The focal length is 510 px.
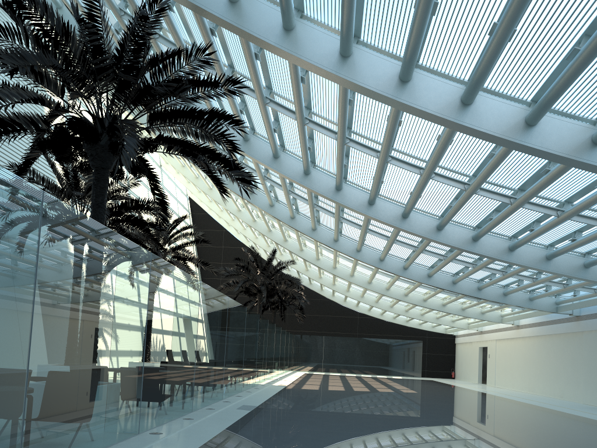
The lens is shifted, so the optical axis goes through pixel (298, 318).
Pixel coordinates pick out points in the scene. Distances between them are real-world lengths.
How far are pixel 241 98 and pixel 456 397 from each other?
41.9ft

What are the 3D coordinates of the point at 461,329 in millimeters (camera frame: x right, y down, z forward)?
(10483, 685, 32698)

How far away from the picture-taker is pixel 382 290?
2543 cm

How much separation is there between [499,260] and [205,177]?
16.2 metres

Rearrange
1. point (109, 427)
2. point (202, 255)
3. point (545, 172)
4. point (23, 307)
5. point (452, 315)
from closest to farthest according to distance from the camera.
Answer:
point (23, 307) → point (109, 427) → point (545, 172) → point (452, 315) → point (202, 255)

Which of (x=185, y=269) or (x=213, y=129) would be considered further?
(x=185, y=269)

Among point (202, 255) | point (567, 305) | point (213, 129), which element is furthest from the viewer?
point (202, 255)

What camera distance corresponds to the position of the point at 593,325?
1778 cm

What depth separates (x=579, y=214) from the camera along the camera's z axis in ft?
33.5

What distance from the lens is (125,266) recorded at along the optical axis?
6.56m

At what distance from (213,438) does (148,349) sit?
64.1 inches

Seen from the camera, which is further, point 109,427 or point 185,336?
point 185,336

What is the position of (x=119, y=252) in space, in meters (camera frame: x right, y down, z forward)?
(-2.24, -0.82, 6.38)

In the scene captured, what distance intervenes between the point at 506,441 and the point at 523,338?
17228 mm

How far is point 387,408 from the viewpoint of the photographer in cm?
1354

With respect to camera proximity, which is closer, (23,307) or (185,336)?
(23,307)

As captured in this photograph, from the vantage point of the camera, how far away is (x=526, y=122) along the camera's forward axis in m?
7.25

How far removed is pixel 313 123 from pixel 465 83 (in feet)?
12.9

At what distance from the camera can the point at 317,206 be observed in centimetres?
1679

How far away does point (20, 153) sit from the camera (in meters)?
16.4

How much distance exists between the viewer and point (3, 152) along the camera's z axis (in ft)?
50.7

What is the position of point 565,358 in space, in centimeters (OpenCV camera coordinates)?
(1048, 156, 1997)

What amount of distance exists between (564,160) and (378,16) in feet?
10.9
